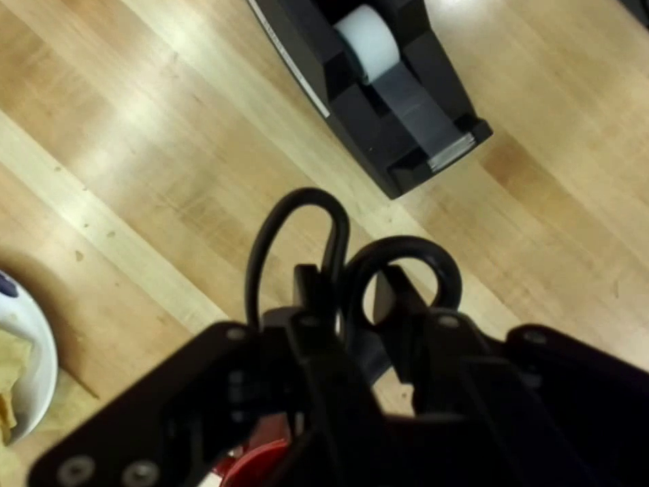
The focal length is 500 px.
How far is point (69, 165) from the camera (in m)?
0.333
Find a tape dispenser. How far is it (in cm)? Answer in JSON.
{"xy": [359, 118], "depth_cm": 27.1}
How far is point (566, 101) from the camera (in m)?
0.310
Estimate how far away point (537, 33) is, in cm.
30.6
